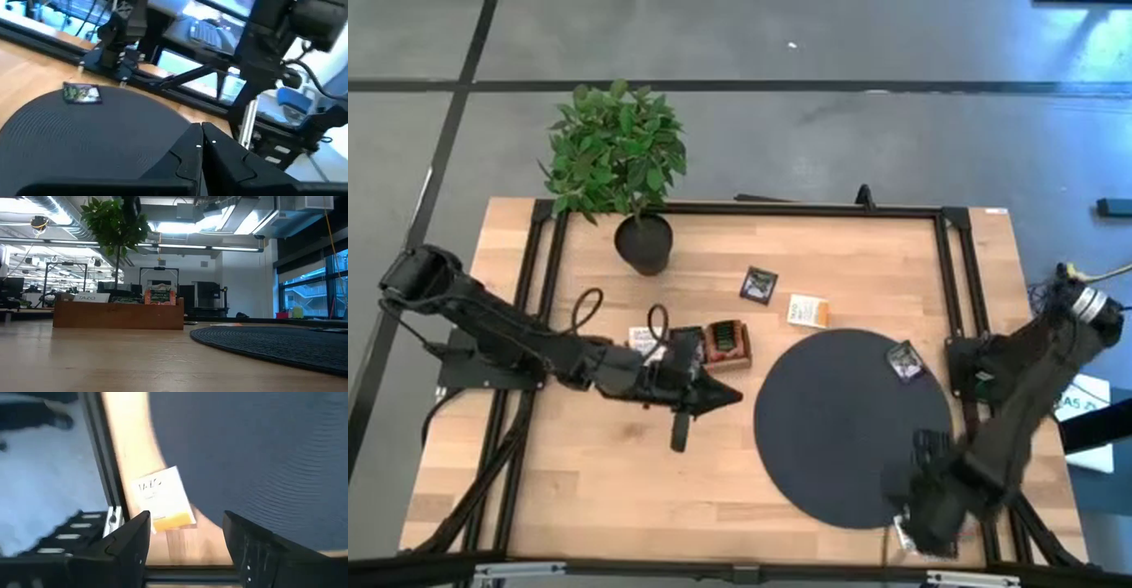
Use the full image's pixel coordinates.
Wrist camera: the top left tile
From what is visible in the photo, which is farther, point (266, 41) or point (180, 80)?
point (180, 80)

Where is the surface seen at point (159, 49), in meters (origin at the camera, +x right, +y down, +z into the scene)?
(-0.056, -0.193, 0.924)

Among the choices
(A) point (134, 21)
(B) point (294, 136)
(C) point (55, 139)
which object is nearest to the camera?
(C) point (55, 139)

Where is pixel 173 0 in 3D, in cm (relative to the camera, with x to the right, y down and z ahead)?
(-0.5, -44.9, 105.4)

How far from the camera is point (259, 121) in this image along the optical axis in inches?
27.03

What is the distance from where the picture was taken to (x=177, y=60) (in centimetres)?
92.0

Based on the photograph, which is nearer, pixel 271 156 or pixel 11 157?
pixel 11 157

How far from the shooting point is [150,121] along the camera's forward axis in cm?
50.1

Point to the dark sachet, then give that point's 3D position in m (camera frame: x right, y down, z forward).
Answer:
(81, 93), at (-0.192, -0.010, 0.483)

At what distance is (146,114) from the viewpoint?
1.690 ft

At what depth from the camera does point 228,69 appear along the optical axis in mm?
398

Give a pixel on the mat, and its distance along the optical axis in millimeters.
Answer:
(85, 141), 387 millimeters

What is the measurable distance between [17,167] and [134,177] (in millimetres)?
161

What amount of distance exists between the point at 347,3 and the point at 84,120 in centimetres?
44.1

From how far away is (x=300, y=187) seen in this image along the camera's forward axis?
0.114 ft

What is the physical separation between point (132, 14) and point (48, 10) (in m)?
2.30

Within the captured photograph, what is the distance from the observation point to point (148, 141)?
0.45 m

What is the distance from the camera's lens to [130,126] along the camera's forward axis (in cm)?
46.3

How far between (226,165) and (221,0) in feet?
10.98
